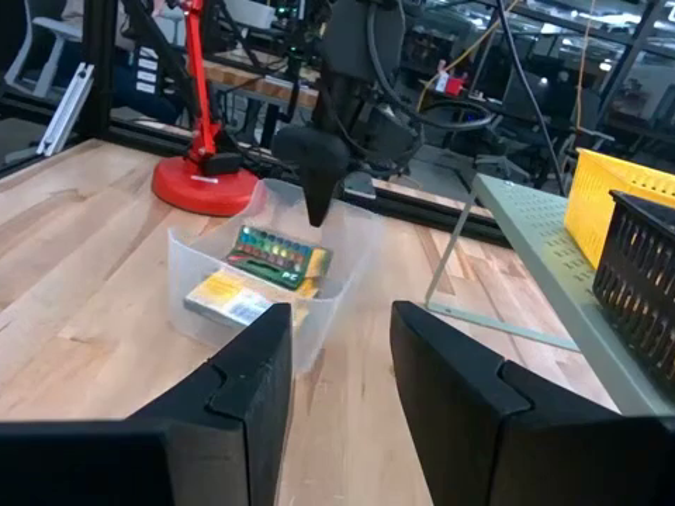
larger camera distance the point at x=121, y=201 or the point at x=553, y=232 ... the point at x=121, y=201
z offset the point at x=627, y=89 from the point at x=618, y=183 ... 379.6 centimetres
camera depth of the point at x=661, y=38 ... 397.8 centimetres
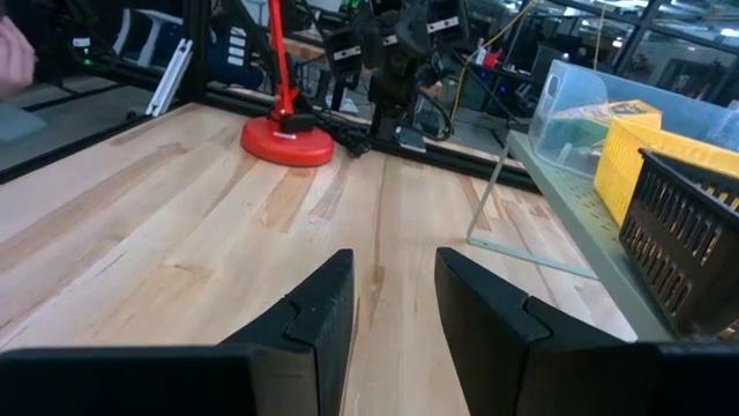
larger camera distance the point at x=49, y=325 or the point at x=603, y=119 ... the point at x=603, y=119
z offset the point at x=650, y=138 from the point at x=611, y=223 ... 4.9 centimetres
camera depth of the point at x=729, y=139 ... 35.9 centimetres
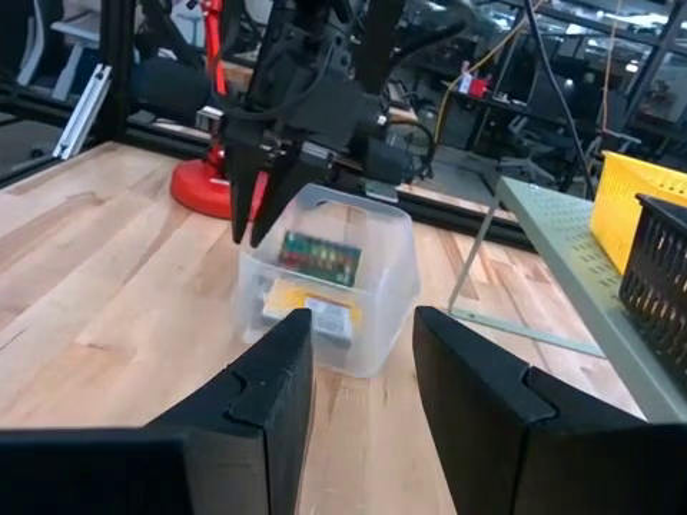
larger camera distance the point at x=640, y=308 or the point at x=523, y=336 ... the point at x=523, y=336
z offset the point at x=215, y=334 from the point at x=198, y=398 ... 30.8 centimetres
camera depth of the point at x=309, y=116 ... 28.6 centimetres
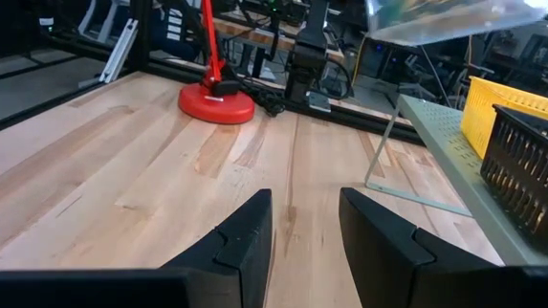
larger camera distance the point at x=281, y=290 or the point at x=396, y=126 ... the point at x=396, y=126
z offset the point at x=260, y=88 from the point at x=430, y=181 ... 13.7 centimetres
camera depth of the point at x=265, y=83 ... 75.1 centimetres
